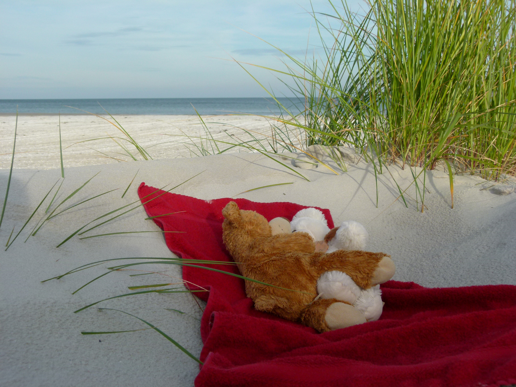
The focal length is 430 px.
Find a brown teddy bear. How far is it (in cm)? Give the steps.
Location: (296, 271)
Edge pixels: (222, 237), (363, 315)
Span in pixels = √((363 - 222)² + (315 - 237)²) = 161 px
Real span ≈ 24.1 cm
Distance from the camera = focal length × real span / span in pixels = 430 × 24.1 / 161 = 64.4 cm
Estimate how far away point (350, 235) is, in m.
0.70
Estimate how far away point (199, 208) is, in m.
0.90
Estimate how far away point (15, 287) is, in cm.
57.2
